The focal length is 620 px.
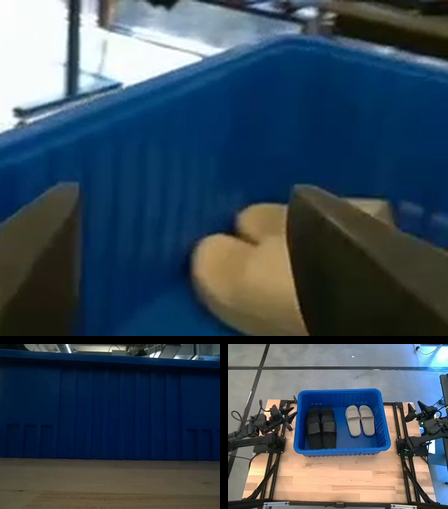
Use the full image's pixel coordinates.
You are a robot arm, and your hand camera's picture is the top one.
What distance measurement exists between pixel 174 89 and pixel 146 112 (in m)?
0.042

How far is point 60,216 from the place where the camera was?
88 millimetres

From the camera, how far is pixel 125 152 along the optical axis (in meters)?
0.434

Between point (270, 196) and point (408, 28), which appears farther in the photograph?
point (408, 28)

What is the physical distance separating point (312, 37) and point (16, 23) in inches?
169.22

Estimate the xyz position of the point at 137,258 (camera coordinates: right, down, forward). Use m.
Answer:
(-0.069, 0.070, 0.493)

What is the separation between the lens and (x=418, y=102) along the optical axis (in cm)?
62.0

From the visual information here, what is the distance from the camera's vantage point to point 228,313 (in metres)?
0.538

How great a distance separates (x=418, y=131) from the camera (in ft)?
2.061

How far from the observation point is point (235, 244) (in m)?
0.586

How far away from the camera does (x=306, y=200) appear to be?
102mm

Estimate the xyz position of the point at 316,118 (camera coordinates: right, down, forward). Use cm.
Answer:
(9.4, -5.4, 67.0)

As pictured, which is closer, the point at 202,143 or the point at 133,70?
the point at 202,143

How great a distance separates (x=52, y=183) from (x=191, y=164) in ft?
0.586

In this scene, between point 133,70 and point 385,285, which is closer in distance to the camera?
point 385,285

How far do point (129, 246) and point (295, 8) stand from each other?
166.7 cm

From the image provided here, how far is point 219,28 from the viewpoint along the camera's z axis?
12.135ft
